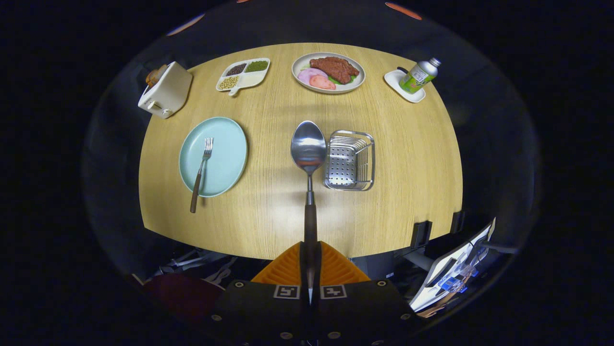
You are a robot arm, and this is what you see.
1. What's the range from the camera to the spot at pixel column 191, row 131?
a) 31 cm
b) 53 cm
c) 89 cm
a)
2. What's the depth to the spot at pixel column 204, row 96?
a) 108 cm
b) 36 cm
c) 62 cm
b)
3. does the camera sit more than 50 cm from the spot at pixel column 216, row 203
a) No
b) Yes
a)
